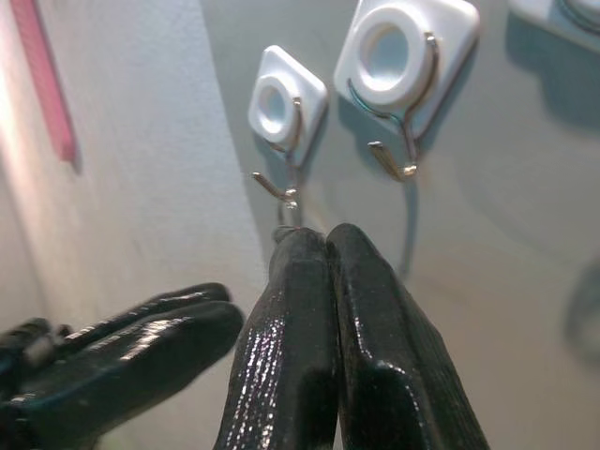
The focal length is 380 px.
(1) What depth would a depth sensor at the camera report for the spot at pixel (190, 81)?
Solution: 23.0 cm
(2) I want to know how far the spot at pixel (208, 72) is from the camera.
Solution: 21.1 cm
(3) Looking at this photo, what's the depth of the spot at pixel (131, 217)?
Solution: 41.0 cm
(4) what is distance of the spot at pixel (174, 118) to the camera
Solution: 26.3 cm
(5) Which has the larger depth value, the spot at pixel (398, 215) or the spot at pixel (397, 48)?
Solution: the spot at pixel (398, 215)
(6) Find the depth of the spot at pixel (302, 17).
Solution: 14.8 cm
